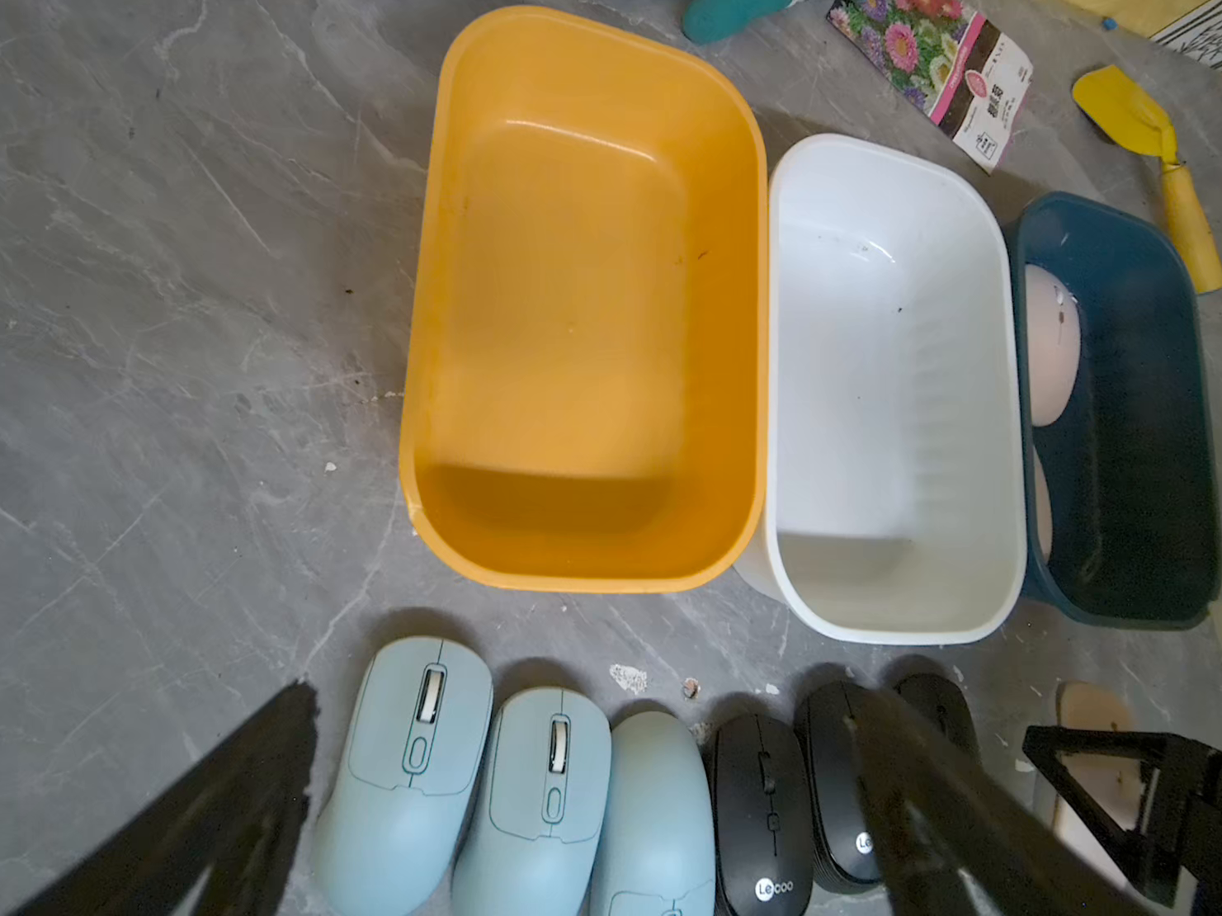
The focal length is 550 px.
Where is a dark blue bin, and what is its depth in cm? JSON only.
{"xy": [1130, 570], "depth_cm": 36.2}
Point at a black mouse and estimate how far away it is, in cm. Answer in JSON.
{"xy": [757, 759], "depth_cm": 28.4}
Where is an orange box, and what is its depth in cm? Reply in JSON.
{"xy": [586, 353], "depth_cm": 30.5}
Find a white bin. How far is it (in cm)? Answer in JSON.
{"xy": [889, 546], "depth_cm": 34.6}
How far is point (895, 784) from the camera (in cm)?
8.2
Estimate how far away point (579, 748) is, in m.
0.25
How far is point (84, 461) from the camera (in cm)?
23.5
